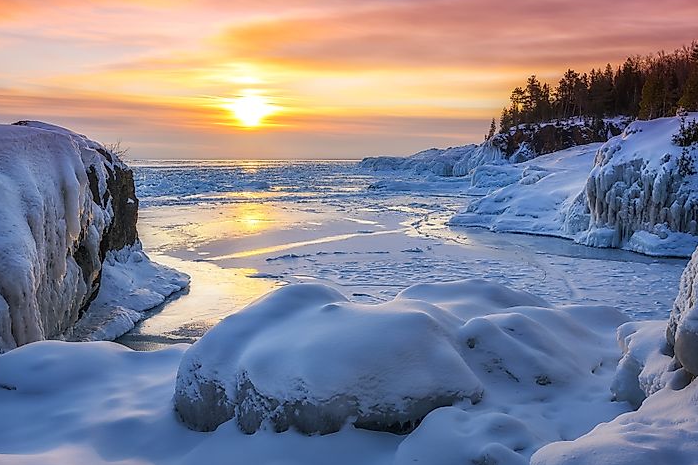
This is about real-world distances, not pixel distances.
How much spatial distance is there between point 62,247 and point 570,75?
269ft

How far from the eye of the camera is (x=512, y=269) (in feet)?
51.9

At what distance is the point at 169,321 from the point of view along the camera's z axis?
10601 millimetres

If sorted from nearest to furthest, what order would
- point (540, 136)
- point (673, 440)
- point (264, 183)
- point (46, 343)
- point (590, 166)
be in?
point (673, 440) < point (46, 343) < point (590, 166) < point (264, 183) < point (540, 136)

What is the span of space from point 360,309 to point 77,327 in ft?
22.3

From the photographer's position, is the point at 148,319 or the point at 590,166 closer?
the point at 148,319

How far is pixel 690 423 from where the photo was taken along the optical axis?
321cm

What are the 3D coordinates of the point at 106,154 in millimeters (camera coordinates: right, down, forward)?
(-5785, -1859, 13625)

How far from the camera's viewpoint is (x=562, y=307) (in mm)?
7871

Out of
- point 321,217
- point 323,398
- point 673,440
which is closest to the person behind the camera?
point 673,440

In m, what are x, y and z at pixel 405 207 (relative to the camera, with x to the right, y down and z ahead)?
(3.57, -1.58, 35.96)

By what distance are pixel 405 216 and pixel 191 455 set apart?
86.4ft

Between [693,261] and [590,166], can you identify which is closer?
[693,261]

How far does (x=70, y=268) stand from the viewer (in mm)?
9616

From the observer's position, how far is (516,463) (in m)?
3.62

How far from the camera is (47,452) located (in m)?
4.42

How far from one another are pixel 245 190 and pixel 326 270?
36.4 metres

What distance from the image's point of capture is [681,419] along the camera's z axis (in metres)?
3.29

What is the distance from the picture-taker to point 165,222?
26.5 m

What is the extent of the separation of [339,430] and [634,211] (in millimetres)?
20642

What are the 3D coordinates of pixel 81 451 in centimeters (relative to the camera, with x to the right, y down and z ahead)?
(-213, 175, 453)

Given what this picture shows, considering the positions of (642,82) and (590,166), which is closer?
(590,166)

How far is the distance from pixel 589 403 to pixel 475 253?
46.2 ft
